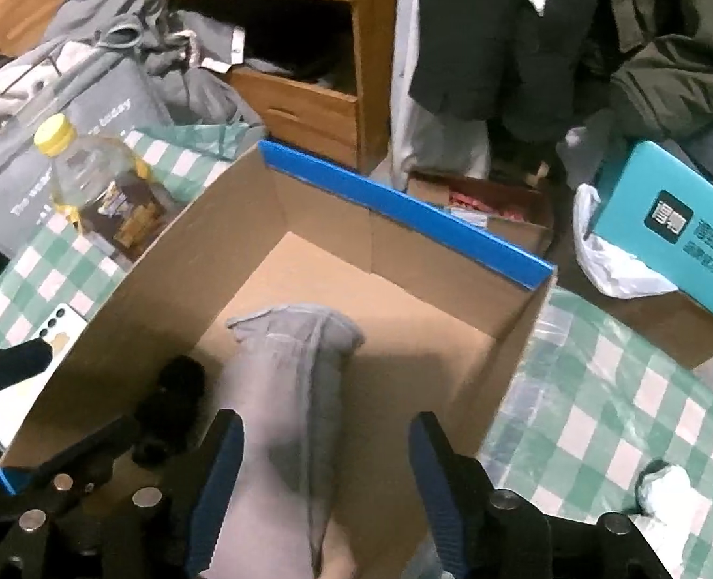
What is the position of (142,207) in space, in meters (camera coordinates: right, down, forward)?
(-0.166, -0.068, 0.280)

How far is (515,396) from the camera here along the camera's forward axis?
279 mm

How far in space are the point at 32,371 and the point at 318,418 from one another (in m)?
0.17

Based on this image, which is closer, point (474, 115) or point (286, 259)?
point (286, 259)

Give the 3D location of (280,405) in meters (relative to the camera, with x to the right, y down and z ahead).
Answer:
(-0.047, 0.073, 0.242)

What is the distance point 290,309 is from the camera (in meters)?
0.26

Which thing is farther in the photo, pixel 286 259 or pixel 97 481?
pixel 286 259

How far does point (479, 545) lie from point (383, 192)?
0.703ft

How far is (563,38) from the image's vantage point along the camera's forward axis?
353mm

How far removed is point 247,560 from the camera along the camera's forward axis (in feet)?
0.69

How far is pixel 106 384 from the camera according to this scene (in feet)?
0.79

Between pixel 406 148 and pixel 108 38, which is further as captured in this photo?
pixel 406 148

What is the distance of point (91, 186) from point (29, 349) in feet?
0.49

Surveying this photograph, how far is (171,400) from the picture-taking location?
272 mm

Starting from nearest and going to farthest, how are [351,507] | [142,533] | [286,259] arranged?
[142,533] < [351,507] < [286,259]

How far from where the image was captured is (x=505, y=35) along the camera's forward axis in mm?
388

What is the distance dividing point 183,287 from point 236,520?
17.1 cm

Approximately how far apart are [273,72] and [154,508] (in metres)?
0.97

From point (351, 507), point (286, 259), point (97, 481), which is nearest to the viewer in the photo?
point (97, 481)

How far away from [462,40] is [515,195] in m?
0.36

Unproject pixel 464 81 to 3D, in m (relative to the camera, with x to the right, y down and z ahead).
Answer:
(0.135, -0.258, 0.437)

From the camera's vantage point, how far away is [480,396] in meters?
0.26

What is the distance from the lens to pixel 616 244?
409 mm
